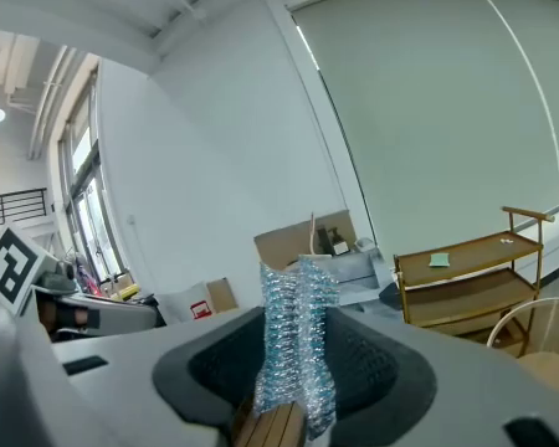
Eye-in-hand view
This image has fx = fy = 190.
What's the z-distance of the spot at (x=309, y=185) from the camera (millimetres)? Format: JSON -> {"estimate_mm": 1030}
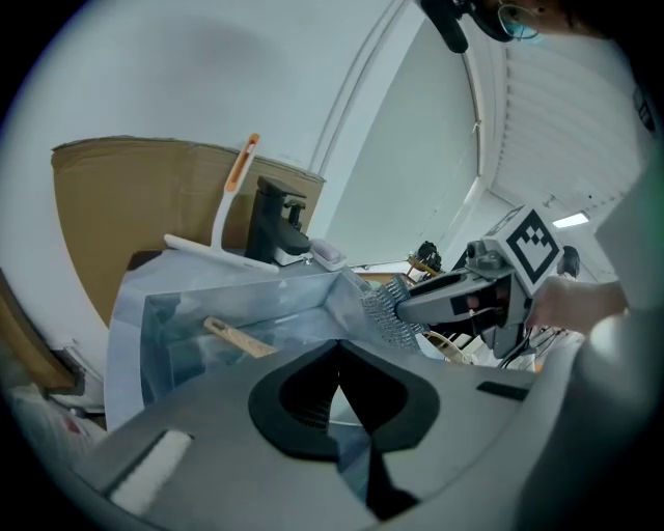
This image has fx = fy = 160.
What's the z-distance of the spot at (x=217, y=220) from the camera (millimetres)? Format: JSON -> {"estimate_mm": 228}
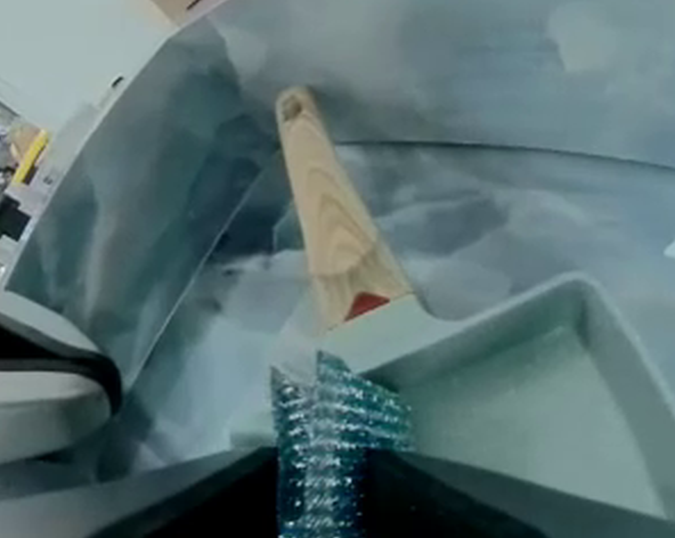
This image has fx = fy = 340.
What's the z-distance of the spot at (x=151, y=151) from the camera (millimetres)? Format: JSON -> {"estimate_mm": 229}
